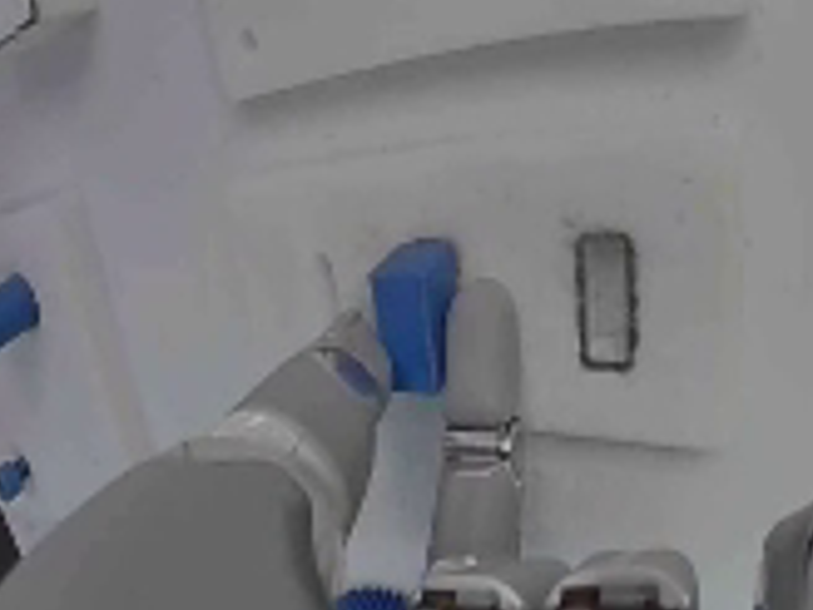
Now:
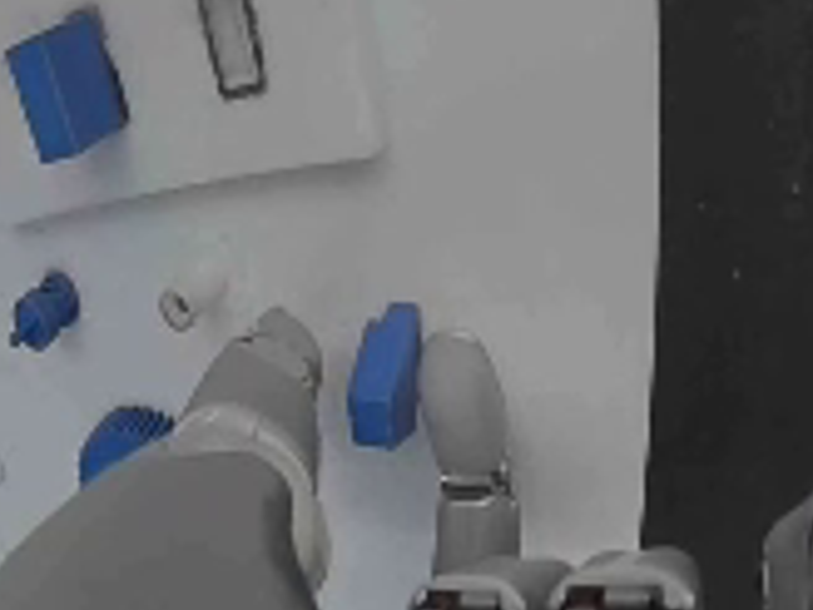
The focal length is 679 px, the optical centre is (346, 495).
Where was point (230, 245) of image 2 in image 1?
[543, 486]
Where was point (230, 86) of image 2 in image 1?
[594, 357]
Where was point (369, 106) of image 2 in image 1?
[731, 410]
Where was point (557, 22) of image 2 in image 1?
out of view
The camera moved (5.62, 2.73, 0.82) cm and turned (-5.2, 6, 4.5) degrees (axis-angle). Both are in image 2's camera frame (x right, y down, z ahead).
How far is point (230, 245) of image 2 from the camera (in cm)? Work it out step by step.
Match in image 1: (543, 486)
Lens distortion: too large to triangulate
Depth ≈ 15.2 cm
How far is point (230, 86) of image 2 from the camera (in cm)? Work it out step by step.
Match in image 1: (594, 357)
Lens distortion: too large to triangulate
Depth ≈ 12.3 cm
